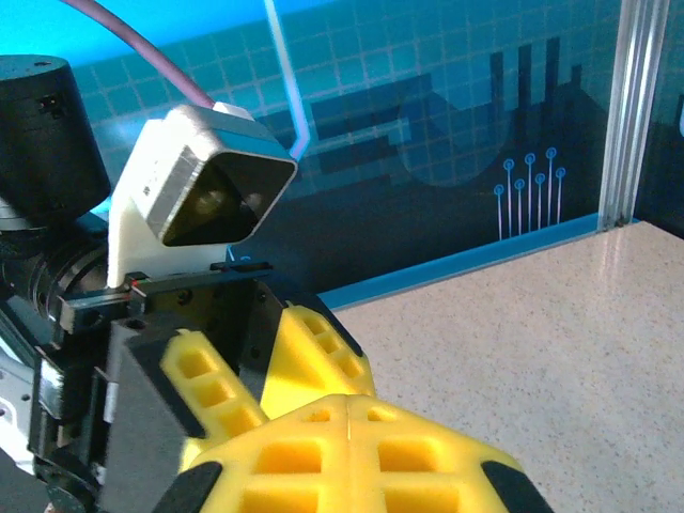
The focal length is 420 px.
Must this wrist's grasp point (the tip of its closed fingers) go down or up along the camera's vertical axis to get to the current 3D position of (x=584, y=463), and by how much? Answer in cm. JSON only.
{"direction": "down", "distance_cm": 15.2}

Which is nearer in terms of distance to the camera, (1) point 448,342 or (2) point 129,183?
(2) point 129,183

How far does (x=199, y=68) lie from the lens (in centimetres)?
53.4

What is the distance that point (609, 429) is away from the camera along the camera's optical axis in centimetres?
40.4

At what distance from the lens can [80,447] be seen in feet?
0.466

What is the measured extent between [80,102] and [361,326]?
487 mm

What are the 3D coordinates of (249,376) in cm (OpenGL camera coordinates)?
(-4.2, -5.2, -18.7)

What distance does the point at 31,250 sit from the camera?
7.24 inches

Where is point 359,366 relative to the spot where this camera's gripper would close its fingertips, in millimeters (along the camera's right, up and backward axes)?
(5, -8, -77)

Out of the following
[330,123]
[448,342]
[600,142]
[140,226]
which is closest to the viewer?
[140,226]

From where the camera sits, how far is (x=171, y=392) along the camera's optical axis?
0.113m

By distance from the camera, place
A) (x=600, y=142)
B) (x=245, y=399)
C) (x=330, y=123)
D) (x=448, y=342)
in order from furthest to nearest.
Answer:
1. (x=600, y=142)
2. (x=330, y=123)
3. (x=448, y=342)
4. (x=245, y=399)

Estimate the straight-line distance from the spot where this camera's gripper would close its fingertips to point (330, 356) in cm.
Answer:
7.2

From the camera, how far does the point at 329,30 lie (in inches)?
21.33

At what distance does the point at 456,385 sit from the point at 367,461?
458 millimetres

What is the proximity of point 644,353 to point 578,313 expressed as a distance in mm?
89

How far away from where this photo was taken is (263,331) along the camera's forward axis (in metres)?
0.180

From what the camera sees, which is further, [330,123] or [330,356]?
[330,123]

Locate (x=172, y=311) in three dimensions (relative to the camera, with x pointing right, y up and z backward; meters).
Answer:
(-0.059, -0.017, -0.143)

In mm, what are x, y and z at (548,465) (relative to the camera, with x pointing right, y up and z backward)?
(192, -191, -388)

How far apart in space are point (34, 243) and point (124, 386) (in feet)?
0.346

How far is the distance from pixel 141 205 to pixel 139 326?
0.039 meters

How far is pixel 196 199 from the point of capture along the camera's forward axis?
0.131m

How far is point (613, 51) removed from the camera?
623 millimetres

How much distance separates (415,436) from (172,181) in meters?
0.102

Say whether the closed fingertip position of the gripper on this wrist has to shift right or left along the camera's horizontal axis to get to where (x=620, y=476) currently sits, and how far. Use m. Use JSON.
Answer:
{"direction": "right", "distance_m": 0.244}
